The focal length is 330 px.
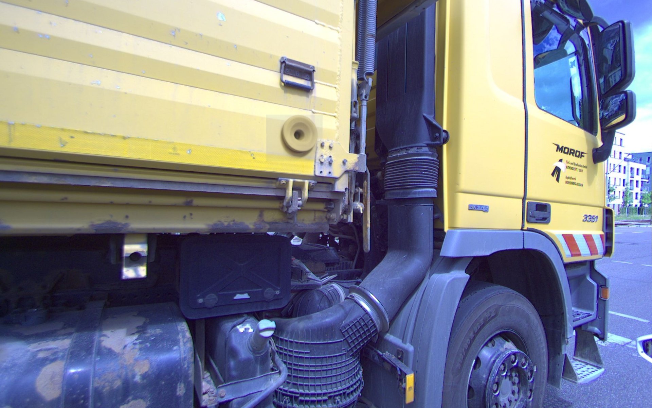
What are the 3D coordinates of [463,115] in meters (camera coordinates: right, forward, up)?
(0.65, 1.61, 0.42)

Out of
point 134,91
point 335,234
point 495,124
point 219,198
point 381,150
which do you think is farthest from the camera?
point 335,234

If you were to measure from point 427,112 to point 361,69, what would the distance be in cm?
54

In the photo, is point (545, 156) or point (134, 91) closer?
point (134, 91)

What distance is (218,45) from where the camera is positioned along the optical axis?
3.38ft

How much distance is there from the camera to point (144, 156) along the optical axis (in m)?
1.21

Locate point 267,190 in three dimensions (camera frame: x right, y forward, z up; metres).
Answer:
(-0.22, 1.18, 0.05)

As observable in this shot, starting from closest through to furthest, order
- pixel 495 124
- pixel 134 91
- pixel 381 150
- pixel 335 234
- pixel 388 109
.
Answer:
pixel 134 91
pixel 495 124
pixel 388 109
pixel 381 150
pixel 335 234

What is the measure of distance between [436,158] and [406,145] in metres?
0.15

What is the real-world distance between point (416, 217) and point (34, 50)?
5.10 ft

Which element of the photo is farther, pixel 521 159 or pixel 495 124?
pixel 521 159

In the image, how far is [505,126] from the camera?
1.63 metres

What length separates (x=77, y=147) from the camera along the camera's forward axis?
1.08 m

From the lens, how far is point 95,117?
3.72 feet

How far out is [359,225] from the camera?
225cm

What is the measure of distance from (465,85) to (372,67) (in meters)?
0.54

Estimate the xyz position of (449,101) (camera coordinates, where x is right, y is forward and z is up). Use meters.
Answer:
(0.58, 1.60, 0.48)

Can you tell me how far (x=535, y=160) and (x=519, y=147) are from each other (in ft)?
0.79

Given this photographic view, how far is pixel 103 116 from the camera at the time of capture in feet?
3.72

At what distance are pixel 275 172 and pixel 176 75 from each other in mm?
522

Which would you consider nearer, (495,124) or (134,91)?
(134,91)

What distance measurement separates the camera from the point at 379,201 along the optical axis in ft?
5.84

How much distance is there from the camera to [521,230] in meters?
1.86
